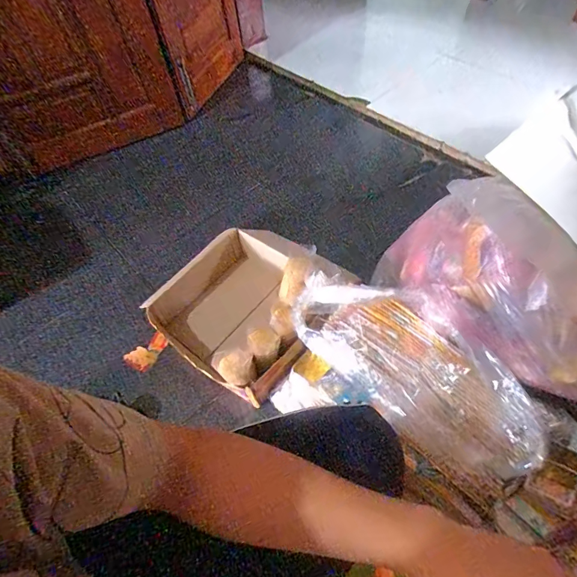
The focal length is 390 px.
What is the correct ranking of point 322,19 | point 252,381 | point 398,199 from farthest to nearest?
1. point 322,19
2. point 398,199
3. point 252,381

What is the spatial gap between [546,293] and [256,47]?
2.071 meters

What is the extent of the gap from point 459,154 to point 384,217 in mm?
349

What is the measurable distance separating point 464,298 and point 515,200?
0.587 feet

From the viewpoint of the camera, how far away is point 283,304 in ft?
2.910

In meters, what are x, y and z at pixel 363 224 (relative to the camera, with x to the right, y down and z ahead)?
(0.276, -0.236, 1.428)

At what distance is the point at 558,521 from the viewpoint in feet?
1.946

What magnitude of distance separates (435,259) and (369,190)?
0.701 meters

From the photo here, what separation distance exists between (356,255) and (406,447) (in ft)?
2.845

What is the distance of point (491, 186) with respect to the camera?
686 mm

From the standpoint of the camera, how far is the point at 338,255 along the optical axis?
1.468m

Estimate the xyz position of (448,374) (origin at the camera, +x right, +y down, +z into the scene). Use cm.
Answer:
(29.0, 15.6, 70.5)

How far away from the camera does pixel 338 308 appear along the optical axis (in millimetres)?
806

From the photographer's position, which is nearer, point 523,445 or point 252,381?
point 523,445

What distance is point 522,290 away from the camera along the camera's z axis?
0.581 m

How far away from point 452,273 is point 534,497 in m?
0.386

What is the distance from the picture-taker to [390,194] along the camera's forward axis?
1.382m

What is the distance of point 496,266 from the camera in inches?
24.91

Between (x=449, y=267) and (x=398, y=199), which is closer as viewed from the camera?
(x=449, y=267)

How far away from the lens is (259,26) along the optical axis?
2.026 meters

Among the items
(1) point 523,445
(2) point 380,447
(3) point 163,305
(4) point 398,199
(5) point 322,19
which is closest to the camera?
(2) point 380,447

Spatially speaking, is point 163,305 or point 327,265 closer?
point 327,265

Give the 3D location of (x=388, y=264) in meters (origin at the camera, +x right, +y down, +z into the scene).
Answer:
(0.245, -0.060, 0.949)
